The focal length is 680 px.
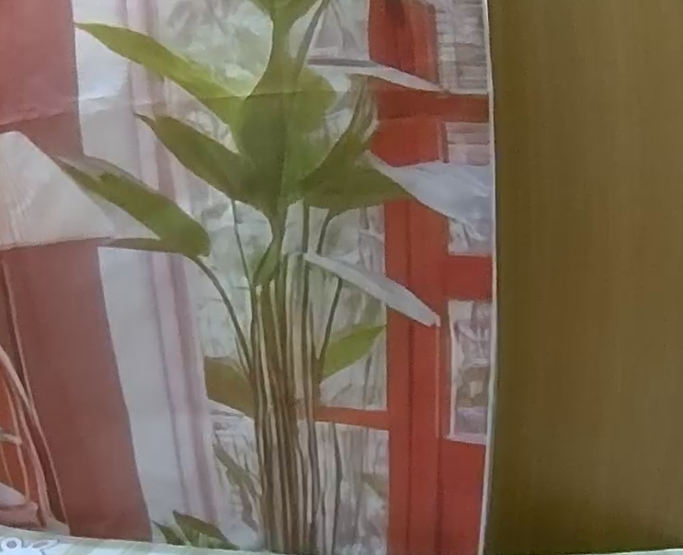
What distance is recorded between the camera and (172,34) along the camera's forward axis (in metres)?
0.613

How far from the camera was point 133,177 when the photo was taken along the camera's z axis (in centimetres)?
64.2

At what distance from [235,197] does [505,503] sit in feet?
1.394

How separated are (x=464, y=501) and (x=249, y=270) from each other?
33.0 cm

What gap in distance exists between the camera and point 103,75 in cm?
61.8

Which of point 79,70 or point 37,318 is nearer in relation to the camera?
point 79,70

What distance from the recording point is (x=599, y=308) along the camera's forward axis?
0.671 metres

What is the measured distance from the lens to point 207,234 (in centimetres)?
65.7

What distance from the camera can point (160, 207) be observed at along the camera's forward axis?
650 mm

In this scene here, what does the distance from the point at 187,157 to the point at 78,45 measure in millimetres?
157

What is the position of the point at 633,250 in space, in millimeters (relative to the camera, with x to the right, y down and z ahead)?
(295, -38, 657)

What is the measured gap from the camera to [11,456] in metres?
0.729

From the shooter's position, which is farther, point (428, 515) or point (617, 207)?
point (428, 515)

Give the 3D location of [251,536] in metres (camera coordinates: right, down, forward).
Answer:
(-0.102, 0.295, 0.746)

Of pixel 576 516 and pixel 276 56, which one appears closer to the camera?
pixel 276 56

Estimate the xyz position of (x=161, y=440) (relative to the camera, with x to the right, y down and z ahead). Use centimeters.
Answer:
(-19.6, 17.5, 71.9)

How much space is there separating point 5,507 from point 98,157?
17.99 inches

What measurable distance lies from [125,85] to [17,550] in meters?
0.521

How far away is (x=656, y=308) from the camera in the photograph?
0.660m

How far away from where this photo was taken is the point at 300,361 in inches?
26.97

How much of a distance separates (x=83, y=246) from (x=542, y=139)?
0.462 meters
